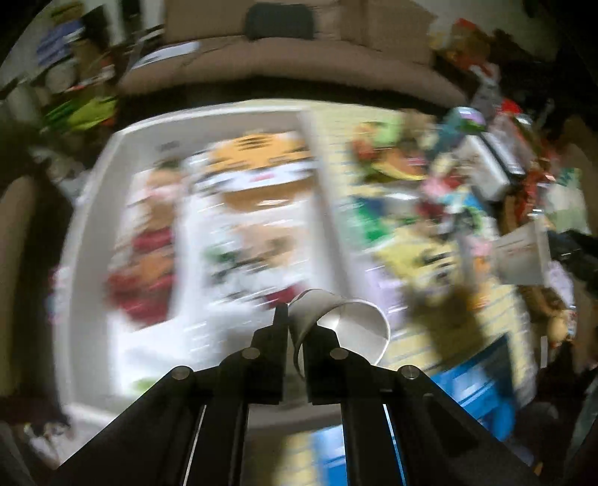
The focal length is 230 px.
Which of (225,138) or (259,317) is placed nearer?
(259,317)

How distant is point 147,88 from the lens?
2.179 ft

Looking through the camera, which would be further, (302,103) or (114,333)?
(302,103)

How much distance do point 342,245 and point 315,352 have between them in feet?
0.494

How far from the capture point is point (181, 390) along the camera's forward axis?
0.196ft

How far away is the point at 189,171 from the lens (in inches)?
12.63

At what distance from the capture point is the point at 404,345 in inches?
10.78

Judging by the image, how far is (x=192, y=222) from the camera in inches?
12.65

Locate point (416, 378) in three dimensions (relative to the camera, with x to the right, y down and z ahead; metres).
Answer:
(0.044, 0.046, 0.064)

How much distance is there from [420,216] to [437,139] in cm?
17.7

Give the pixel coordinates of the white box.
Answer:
[93, 224]

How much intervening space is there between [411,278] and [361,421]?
0.295m

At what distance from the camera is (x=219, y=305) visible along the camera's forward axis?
0.271m

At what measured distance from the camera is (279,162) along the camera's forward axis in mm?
310

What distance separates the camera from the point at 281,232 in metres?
0.317

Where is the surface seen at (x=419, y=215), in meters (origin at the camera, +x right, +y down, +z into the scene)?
(0.222, -0.058, 0.363)

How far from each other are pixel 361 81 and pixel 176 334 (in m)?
1.147

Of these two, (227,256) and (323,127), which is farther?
(323,127)
